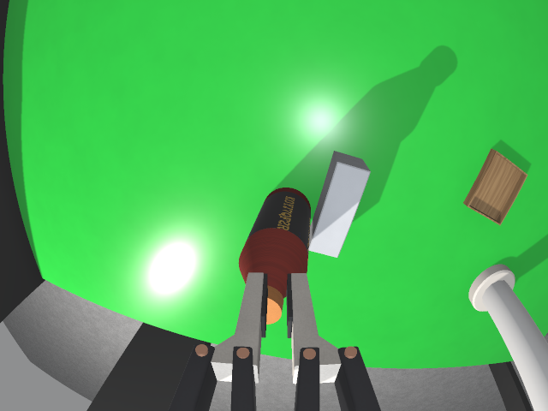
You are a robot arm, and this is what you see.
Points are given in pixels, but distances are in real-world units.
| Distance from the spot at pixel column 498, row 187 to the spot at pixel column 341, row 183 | 0.245 meters |
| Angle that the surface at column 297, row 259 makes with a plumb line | 27° |
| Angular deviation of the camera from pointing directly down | 25° |
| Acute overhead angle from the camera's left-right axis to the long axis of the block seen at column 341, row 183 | 77° |
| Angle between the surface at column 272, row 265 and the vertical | 27° |
